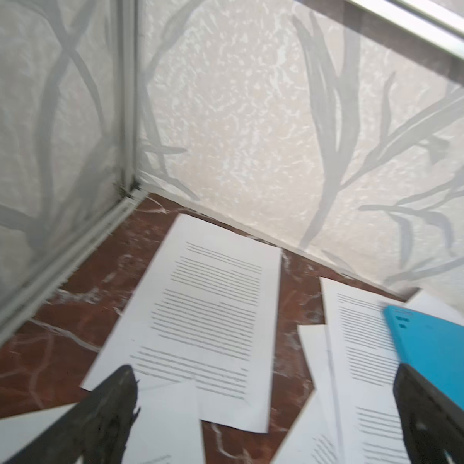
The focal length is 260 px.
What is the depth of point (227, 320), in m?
0.388
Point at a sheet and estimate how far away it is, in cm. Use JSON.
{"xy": [194, 327], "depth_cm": 36.3}
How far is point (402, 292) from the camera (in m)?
0.582
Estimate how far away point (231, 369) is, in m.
0.342
